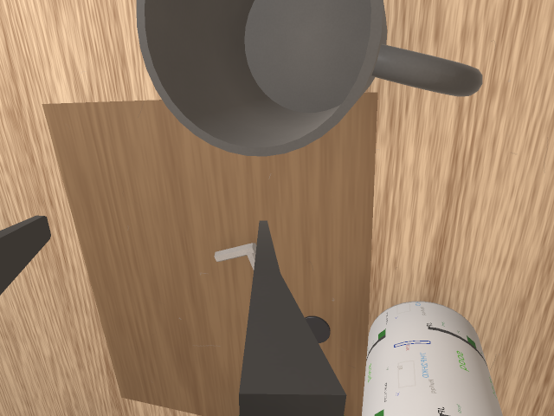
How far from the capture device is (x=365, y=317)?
0.244 m

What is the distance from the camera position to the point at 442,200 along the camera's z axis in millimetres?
204

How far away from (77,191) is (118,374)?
0.580 feet

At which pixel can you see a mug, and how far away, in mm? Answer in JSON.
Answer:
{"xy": [277, 67], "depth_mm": 198}

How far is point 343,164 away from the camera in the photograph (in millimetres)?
211

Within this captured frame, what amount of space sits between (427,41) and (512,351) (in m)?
0.186

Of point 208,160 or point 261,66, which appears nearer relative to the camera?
point 261,66

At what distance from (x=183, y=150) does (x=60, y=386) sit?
0.300 metres

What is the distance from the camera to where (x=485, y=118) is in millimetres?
184

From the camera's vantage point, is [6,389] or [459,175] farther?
[6,389]

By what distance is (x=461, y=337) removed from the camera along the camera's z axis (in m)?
0.199

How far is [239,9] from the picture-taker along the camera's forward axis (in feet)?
0.590

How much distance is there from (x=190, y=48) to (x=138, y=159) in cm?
12.2

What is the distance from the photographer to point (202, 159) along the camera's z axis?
0.772 ft

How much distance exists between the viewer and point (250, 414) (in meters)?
0.045

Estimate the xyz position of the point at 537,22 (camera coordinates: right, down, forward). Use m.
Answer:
(0.116, -0.082, 0.165)

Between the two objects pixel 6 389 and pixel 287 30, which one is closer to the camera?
pixel 287 30

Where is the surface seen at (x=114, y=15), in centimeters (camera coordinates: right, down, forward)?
(-9.5, -11.3, 21.8)

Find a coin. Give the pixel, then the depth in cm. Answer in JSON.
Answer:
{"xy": [318, 328], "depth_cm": 25.5}
